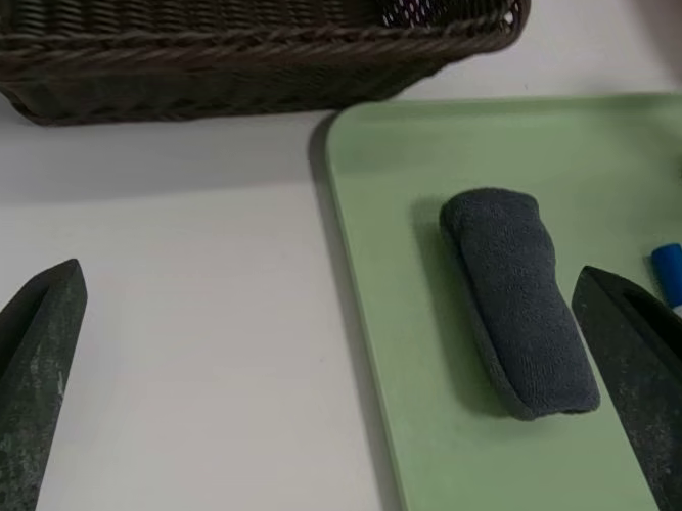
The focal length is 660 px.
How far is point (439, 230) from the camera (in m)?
0.386
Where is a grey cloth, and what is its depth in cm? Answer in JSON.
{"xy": [525, 326], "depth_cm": 32.6}
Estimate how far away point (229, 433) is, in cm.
32.6
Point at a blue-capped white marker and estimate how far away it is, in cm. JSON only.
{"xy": [670, 260], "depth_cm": 38.7}
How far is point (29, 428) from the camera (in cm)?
9.6
